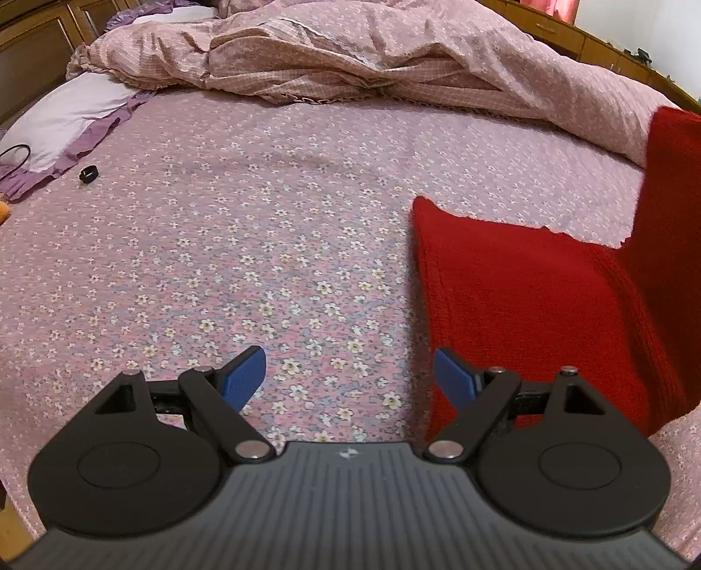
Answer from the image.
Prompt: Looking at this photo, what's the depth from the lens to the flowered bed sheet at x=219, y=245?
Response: Roughly 27.3 centimeters

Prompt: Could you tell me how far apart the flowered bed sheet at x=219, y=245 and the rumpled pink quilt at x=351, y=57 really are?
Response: Roughly 37.5 centimeters

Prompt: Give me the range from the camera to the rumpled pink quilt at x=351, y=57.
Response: Roughly 43.6 centimeters

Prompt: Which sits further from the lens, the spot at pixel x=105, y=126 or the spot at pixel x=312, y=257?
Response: The spot at pixel x=105, y=126

